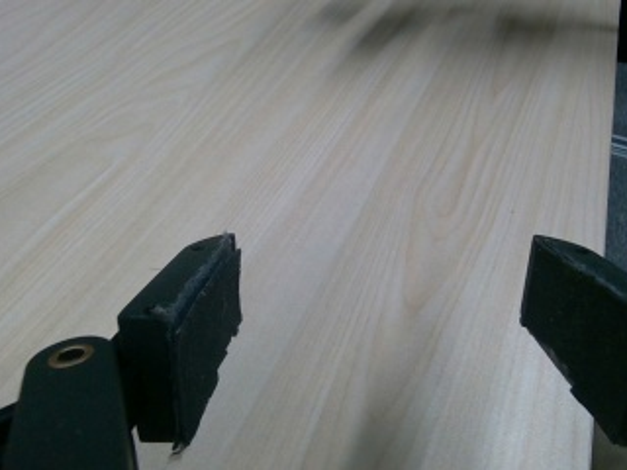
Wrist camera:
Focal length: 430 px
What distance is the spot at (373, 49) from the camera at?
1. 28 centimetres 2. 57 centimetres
1
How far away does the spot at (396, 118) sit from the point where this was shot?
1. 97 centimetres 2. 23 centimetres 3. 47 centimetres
2
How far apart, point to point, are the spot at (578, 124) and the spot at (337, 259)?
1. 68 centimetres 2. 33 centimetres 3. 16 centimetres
3
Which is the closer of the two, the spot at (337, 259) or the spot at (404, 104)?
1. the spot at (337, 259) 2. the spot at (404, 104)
1
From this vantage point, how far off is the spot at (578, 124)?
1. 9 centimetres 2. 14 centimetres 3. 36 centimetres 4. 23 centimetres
4
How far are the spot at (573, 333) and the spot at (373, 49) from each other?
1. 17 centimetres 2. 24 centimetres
2
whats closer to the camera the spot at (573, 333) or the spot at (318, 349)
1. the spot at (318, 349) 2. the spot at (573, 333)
2
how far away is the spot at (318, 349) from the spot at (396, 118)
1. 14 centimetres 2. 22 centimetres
1
